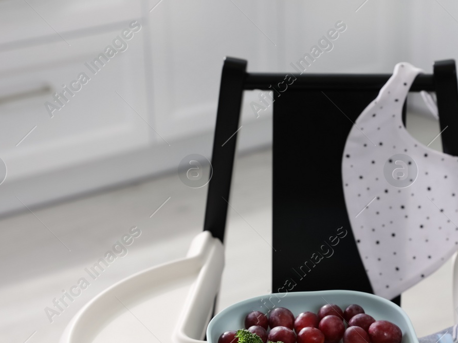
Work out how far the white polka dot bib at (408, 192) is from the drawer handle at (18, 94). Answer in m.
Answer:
Approx. 1.38m
